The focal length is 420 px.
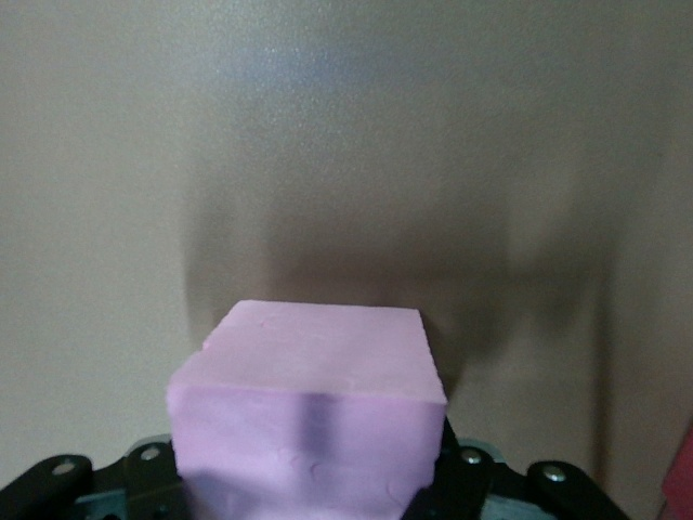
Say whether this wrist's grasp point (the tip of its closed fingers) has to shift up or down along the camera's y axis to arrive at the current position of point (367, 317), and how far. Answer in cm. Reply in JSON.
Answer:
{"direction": "up", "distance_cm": 4.5}

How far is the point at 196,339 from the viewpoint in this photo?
6.04 inches

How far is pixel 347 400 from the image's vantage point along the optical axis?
9.2 cm

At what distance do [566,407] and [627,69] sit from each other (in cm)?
11.3

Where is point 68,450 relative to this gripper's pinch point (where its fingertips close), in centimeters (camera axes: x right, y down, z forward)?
(-10.4, 1.3, 0.5)

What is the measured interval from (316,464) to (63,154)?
0.424 ft

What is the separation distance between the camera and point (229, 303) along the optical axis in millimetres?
149

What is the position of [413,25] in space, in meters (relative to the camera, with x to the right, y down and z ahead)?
(0.019, -0.071, 0.124)

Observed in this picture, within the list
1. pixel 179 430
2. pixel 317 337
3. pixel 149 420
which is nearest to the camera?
pixel 179 430

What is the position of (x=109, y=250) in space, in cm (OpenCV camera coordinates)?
(-8.5, -0.5, 14.7)

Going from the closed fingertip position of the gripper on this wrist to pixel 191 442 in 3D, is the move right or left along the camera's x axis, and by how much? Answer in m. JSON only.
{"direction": "left", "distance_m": 0.027}

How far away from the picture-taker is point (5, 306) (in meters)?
0.155

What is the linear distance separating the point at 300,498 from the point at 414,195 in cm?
9.3

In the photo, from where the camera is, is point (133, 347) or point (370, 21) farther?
point (133, 347)

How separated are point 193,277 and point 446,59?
0.361 ft

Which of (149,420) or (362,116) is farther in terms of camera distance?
(149,420)

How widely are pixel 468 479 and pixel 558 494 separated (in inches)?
0.78

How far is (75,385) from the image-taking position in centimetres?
16.1

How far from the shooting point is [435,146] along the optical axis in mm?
132

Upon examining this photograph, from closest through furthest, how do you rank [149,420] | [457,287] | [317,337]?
[317,337]
[457,287]
[149,420]

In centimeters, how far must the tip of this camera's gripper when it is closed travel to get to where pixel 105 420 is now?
8.6

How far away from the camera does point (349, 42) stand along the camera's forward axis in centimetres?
12.7

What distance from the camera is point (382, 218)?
0.139m

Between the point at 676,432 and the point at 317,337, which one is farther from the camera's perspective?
the point at 676,432

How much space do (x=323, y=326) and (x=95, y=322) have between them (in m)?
0.090

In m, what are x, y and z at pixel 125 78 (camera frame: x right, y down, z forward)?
(-0.072, -0.060, 0.133)

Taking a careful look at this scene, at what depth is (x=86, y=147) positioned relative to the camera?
13.9 centimetres
